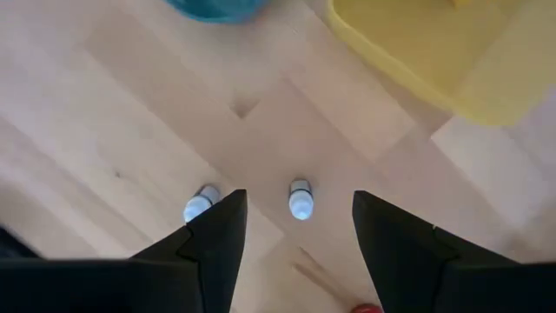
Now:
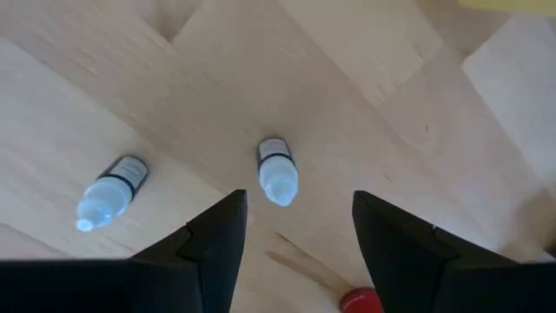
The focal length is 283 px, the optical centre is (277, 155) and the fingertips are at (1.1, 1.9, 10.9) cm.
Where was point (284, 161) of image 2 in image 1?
[305, 193]
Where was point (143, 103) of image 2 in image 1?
[222, 152]
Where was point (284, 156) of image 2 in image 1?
[306, 191]
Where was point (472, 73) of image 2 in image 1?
[439, 143]
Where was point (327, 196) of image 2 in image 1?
[337, 223]
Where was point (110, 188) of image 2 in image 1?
[201, 202]
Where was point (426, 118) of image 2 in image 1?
[408, 171]
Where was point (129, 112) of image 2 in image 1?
[212, 157]
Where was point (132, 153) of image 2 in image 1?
[211, 183]
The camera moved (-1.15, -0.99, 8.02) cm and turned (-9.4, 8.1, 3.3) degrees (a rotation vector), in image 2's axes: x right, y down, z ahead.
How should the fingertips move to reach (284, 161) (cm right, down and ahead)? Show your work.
In image 1: (305, 193)
Lens distortion: small
With the camera's turn undone = (305, 193) rotated by (9.4, -8.1, -3.3) degrees = (266, 146)
Disparity in x = 266 - 284 = -18 px
Pixels from centre = 266 - 277 = -11 px
Depth = (focal length * move right - pixels from centre * move ahead) / disparity = (283 * (-1.15) - (-11) * 8.02) / (-18) = (-325.45 - (-88.22)) / (-18) = -237.23 / (-18) = 13.2 cm
Right of the camera = (x - centre x) * depth / focal length = (284 - 277) * 13.2 / 283 = 0.3 cm
Down from the camera = (y - centre y) * depth / focal length = (161 - 155) * 13.2 / 283 = 0.3 cm
From the fingertips = (right, down, depth) - fingertips = (0.3, 0.3, 13.2) - (1.1, 1.9, 10.9) = (-0.8, -1.6, 2.3) cm
Between the fingers? no
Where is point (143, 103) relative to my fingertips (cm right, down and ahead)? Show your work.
In image 1: (222, 152)
Lens distortion: small
With the camera's turn undone = (222, 152) rotated by (9.4, -8.1, -3.3) degrees = (176, 109)
Disparity in x = 176 - 143 = 33 px
Pixels from centre = 176 - 277 = -101 px
Depth = (focal length * move right - pixels from centre * move ahead) / disparity = (283 * (-1.15) - (-101) * 8.02) / 33 = (-325.45 - (-810.02)) / 33 = 484.57 / 33 = 14.7 cm
Right of the camera = (x - centre x) * depth / focal length = (143 - 277) * 14.7 / 283 = -7.0 cm
Down from the camera = (y - centre y) * depth / focal length = (103 - 155) * 14.7 / 283 = -2.7 cm
From the fingertips = (right, down, depth) - fingertips = (-7.0, -2.7, 14.7) - (1.1, 1.9, 10.9) = (-8.1, -4.6, 3.8) cm
Between the fingers? no
